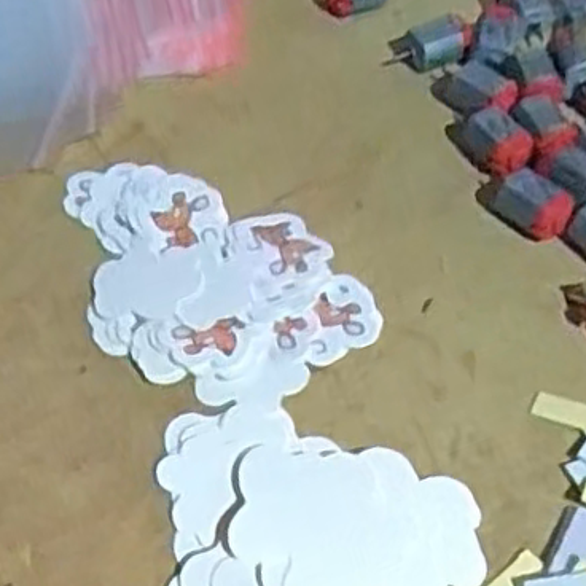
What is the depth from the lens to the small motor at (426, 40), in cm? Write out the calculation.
Opposite edges: (390, 59), (473, 32)
Actual span across the view: about 3.8 cm
Span in pixels = sqrt((473 - 390)^2 + (59 - 32)^2) = 87 px
Focal length: about 950 px
Depth = focal length * actual span / span in pixels = 950 * 3.8 / 87 = 41.5 cm
